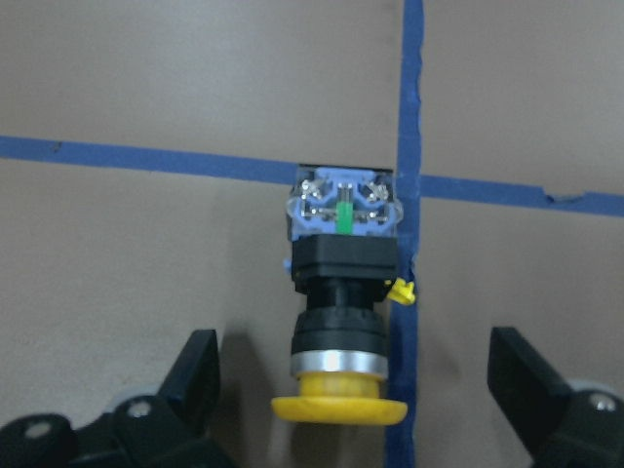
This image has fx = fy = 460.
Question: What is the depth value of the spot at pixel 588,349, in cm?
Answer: around 16.2 cm

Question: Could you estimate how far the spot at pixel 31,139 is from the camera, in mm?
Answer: around 184 mm

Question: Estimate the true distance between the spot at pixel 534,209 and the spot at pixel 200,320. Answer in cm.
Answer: around 13.5 cm

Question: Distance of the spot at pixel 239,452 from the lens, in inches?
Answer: around 5.8 in

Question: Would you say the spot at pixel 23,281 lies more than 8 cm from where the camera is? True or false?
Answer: true

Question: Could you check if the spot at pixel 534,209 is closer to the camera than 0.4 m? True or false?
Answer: true

